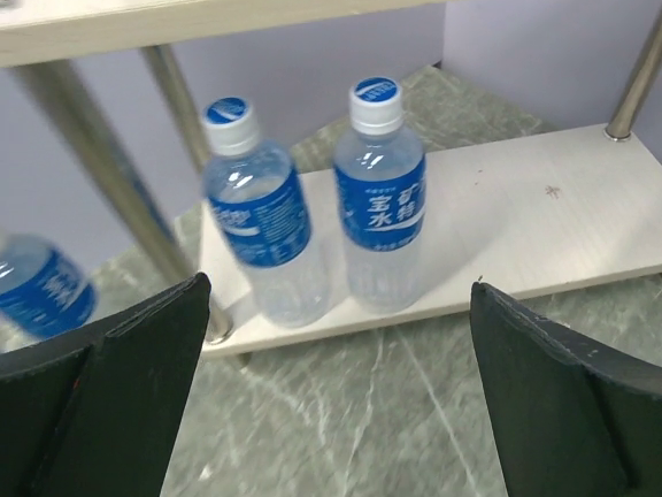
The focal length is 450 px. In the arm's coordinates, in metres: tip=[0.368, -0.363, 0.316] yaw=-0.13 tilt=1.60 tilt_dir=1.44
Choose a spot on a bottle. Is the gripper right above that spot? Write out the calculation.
Bottle: pixel (379, 153)
Where the gripper would land: (371, 490)
Error right in the image: about 0.014 m
Error up in the image: about 0.131 m
Image right, in the arm's axes = (cos(yaw), sin(yaw)) = (cos(-0.13), sin(-0.13)) = (0.992, -0.130)
Image up, in the arm's axes = (-sin(yaw), cos(yaw)) = (0.130, 0.992)
Move = error right * image right + error up * image up = 0.014 * (0.992, -0.130) + 0.131 * (0.130, 0.992) = (0.031, 0.128) m
Goal = tip + move = (0.368, -0.363) + (0.031, 0.128) = (0.399, -0.235) m
Length of the move = sqrt(0.031^2 + 0.128^2) = 0.132 m
Lined up (within 0.02 m)? 0.132 >= 0.02, so no
